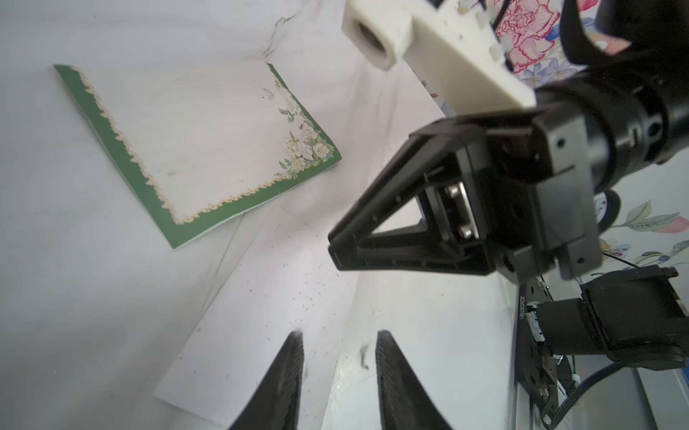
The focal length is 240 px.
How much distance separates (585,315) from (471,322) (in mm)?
146

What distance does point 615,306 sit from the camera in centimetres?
26.9

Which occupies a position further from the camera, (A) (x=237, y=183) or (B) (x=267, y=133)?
(B) (x=267, y=133)

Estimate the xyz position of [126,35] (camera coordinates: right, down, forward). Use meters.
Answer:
(-0.161, -0.123, 0.181)

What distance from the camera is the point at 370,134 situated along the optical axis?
31.6cm

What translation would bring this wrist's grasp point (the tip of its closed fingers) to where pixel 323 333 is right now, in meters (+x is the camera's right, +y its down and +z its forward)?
(-0.013, 0.033, 0.077)

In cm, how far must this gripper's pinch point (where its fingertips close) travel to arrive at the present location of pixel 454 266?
6.6

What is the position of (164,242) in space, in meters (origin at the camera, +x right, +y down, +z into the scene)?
(-0.104, 0.018, 0.141)

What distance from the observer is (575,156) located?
78mm

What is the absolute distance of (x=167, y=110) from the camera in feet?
0.572

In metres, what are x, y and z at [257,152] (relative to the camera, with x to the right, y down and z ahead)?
(-0.070, -0.045, 0.204)

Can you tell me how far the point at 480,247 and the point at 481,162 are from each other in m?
0.037

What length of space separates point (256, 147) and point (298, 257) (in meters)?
0.094

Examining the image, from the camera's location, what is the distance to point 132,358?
0.377 feet

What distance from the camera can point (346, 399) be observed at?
0.163 m

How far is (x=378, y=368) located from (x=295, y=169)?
167mm

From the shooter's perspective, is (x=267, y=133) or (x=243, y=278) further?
(x=267, y=133)

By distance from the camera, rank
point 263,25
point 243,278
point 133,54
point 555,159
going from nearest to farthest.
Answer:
point 555,159
point 243,278
point 133,54
point 263,25

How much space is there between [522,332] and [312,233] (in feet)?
1.033

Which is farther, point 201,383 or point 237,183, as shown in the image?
point 237,183

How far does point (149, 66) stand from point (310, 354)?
229 mm

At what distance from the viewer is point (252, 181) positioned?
0.190 m

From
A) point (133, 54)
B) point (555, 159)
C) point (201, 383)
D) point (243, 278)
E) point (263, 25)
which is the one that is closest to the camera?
point (555, 159)

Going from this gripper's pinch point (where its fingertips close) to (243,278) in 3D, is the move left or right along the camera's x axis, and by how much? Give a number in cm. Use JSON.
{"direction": "left", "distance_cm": 6.4}

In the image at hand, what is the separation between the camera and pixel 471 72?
100 mm

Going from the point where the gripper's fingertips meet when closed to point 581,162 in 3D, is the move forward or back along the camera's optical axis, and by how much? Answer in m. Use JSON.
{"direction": "back", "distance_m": 0.017}

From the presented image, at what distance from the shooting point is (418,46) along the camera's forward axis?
0.343 ft
